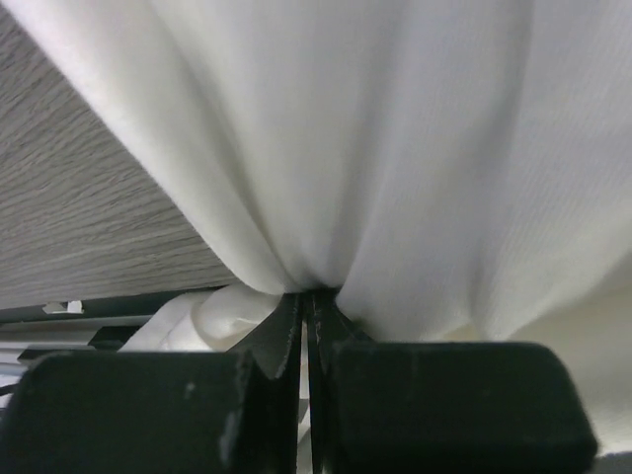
1. I want to know how far the surface at (x=259, y=187) is from the surface at (x=225, y=108). Use cm. Use a full sentence.
From the surface at (x=259, y=187) to the surface at (x=225, y=108) it is 2.2 centimetres.
2. Can you tell how far the surface at (x=227, y=280) is from the camera? Use cm. Use a full sentence.
Looking through the camera, the surface at (x=227, y=280) is about 14.4 centimetres away.
3. Please report the distance between the lens and the surface at (x=225, y=108). Use cm. Use a full sentence.
Judging by eye, the surface at (x=225, y=108) is 9.4 centimetres from the camera.
4. Which is more close to camera, the surface at (x=259, y=187) or the surface at (x=200, y=31)? Use a full sentence.
Weighing the surface at (x=259, y=187) against the surface at (x=200, y=31) for camera distance, the nearer is the surface at (x=200, y=31).
5. How far is the surface at (x=598, y=102) from where the picture was taken? Use cm. Use a full sentence.
Judging by eye, the surface at (x=598, y=102) is 6.5 centimetres from the camera.
